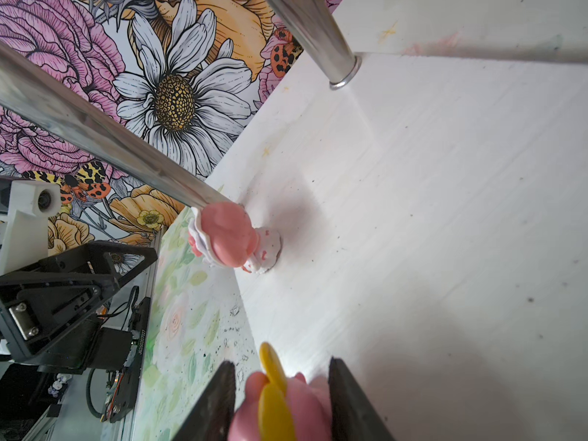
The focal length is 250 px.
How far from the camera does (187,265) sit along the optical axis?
0.446 m

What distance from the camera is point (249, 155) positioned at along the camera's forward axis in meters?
0.459

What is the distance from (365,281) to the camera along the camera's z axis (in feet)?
0.411

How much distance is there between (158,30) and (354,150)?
0.477 metres

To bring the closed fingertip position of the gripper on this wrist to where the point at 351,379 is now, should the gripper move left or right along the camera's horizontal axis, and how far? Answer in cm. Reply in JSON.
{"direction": "right", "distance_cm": 2.5}

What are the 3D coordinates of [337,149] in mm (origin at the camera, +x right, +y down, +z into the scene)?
(32, -48, 186)

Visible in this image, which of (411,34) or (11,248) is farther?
(411,34)

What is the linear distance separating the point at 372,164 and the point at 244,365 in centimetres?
21.7

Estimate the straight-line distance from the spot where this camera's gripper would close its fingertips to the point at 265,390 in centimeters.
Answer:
2.4

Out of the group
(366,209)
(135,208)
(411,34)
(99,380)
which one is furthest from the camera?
(135,208)

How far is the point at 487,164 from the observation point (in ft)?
0.367

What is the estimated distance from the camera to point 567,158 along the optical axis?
0.312 feet

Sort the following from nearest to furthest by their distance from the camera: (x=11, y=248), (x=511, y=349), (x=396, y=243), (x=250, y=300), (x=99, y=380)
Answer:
(x=511, y=349), (x=396, y=243), (x=250, y=300), (x=11, y=248), (x=99, y=380)

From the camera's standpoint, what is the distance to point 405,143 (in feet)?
0.479

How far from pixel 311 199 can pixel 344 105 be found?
0.080m

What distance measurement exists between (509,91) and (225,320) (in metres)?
0.306

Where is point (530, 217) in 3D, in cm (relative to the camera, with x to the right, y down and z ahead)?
(8.5, -0.1, 9.4)

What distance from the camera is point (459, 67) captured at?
14.4cm

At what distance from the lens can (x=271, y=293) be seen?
0.167 metres

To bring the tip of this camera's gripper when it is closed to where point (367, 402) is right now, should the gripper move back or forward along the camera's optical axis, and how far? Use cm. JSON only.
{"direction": "back", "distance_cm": 2.2}

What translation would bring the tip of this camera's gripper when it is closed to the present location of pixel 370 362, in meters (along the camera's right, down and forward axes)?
(0.039, 0.003, 0.015)

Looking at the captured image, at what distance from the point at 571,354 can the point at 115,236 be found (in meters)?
0.802

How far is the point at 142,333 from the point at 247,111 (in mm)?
482

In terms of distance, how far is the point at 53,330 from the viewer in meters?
0.190

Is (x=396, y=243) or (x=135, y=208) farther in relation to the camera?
(x=135, y=208)

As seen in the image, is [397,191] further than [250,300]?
No

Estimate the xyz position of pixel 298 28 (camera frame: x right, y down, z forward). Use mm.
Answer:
(3, -133, 191)
